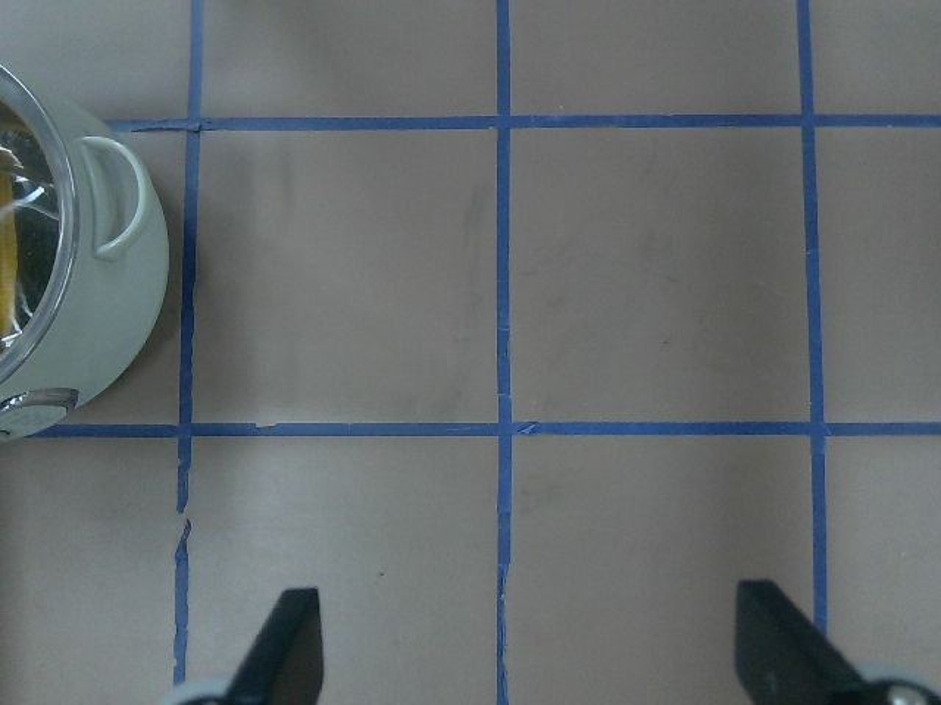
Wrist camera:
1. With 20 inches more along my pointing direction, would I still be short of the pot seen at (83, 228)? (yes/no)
No.
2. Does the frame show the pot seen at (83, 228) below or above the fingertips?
Above.
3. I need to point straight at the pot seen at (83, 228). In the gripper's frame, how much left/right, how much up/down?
Left 9.5 inches and up 4.2 inches.
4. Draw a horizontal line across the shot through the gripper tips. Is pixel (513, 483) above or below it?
Above.
